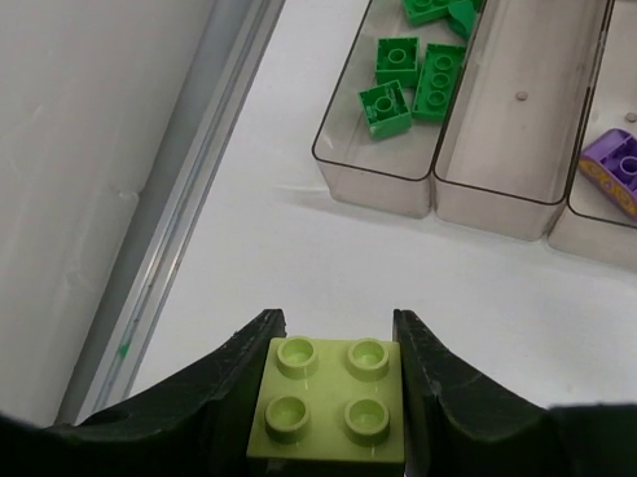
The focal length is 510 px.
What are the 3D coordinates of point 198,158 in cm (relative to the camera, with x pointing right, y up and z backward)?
(-10.0, 6.7, -43.7)

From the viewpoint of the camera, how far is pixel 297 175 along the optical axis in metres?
0.390

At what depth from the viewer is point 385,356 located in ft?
0.368

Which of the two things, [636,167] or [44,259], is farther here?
[44,259]

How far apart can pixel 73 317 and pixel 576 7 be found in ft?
1.555

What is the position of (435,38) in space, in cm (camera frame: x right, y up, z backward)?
(9.4, 16.0, -40.6)

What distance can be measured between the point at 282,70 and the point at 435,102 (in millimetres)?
134

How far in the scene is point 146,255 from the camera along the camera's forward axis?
1.424 feet

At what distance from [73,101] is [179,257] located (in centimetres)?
13.7

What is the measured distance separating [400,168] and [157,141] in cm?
24.8

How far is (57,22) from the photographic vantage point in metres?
0.363

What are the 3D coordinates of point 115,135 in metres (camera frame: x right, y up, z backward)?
(-0.168, 0.086, -0.438)

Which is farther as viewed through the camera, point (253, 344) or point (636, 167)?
point (636, 167)

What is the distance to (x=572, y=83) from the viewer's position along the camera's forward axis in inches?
14.45

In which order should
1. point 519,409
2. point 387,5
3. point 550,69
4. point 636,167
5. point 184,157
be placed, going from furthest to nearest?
1. point 184,157
2. point 387,5
3. point 550,69
4. point 636,167
5. point 519,409

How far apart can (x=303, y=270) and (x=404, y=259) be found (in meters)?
0.072

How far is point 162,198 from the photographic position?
1.551ft

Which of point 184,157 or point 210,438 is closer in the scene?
point 210,438

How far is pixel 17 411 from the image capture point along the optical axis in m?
0.385

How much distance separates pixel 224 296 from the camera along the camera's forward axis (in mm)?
366

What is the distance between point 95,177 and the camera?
1.385 feet

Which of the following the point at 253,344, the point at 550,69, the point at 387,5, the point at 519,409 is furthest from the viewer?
the point at 387,5

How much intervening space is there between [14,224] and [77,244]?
62 millimetres
